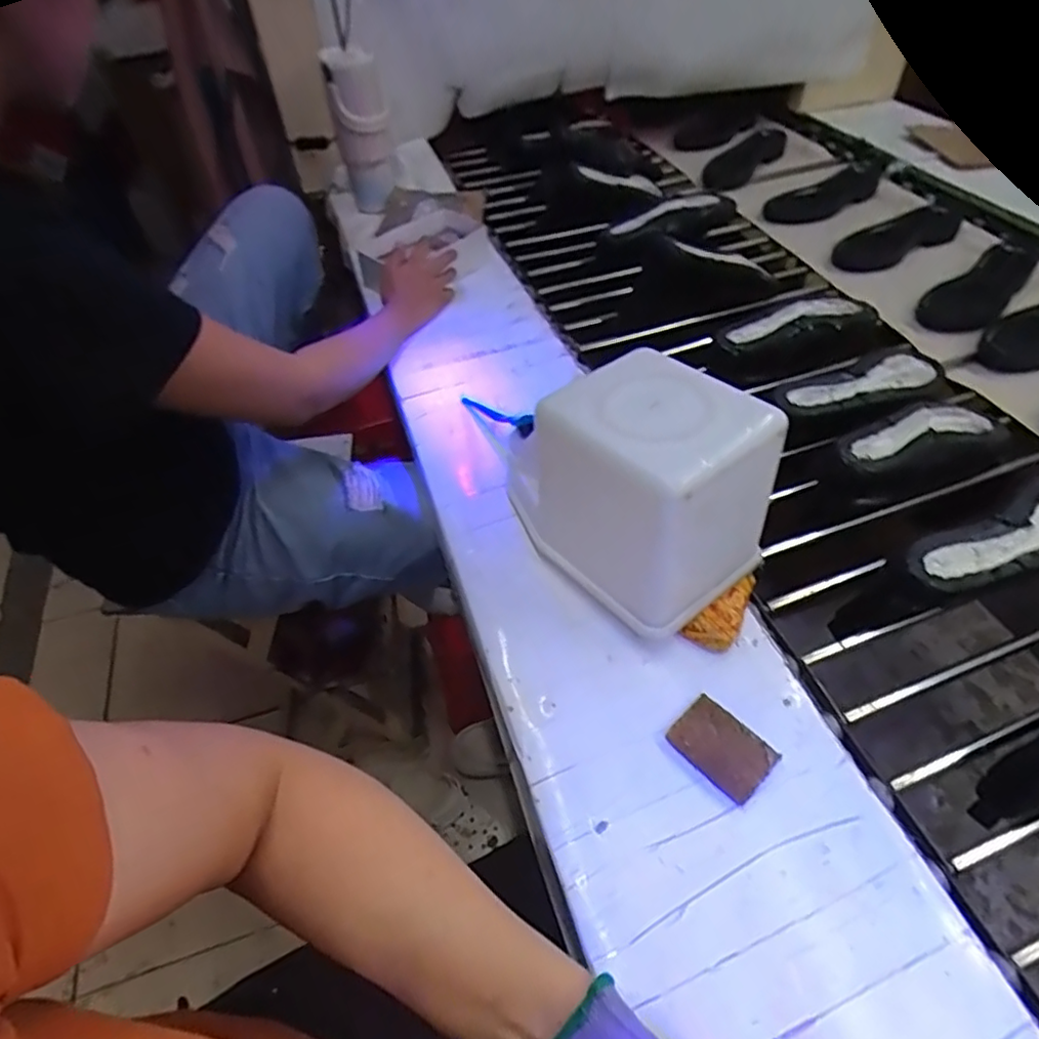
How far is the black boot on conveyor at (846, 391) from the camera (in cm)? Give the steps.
Endpoints: (788, 419), (939, 366)
True span ≈ 18.8 cm
Span in the image = √((939 - 788)² + (419 - 366)²) = 160 px
Focal length ≈ 630 px
Depth = focal length · true span / span in the image = 630 · 18.8 / 160 = 74.0 cm
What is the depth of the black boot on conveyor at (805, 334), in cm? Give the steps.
Endpoints: (709, 365), (876, 315)
True span ≈ 23.0 cm
Span in the image = √((876 - 709)² + (365 - 315)²) = 174 px
Depth = focal length · true span / span in the image = 630 · 23.0 / 174 = 83.3 cm
